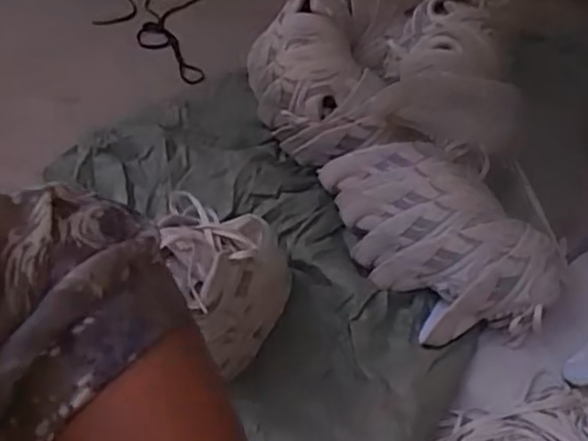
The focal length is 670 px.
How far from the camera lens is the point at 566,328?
88.4 cm

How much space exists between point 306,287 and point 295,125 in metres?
0.286

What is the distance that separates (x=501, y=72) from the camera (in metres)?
1.013

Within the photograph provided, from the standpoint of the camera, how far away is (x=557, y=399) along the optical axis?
2.660 feet

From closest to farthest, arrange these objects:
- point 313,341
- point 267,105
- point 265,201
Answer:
point 313,341 < point 265,201 < point 267,105

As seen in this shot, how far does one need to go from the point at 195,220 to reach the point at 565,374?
49.7 centimetres

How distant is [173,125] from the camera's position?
115.1 centimetres

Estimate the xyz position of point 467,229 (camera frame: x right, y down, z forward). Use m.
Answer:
(0.224, 0.012, 0.871)

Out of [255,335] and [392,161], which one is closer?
[255,335]

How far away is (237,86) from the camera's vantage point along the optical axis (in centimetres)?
128.9

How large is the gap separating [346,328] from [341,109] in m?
0.339

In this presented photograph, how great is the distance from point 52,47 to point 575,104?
1300mm

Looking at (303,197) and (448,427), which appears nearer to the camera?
(448,427)

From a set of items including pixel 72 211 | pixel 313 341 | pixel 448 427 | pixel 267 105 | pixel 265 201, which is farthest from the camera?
pixel 267 105

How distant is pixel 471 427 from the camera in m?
0.807

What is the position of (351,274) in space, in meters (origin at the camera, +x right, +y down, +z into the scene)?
(0.081, 0.076, 0.943)

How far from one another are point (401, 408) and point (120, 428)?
2.115ft

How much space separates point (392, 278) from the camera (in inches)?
36.19

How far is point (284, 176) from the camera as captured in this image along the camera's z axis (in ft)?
3.546

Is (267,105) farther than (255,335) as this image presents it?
Yes

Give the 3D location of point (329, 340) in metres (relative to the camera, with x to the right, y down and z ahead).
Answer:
(0.048, 0.161, 0.903)

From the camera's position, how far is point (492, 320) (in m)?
0.885

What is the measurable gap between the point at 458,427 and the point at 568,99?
68.8 centimetres
